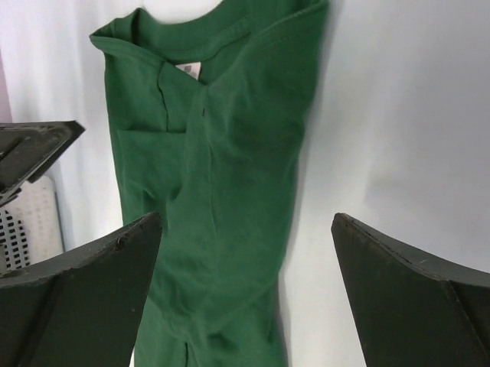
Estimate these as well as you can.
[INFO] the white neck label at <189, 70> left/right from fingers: Left 0.048 meters.
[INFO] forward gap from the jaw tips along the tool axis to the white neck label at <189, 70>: 0.148 meters.
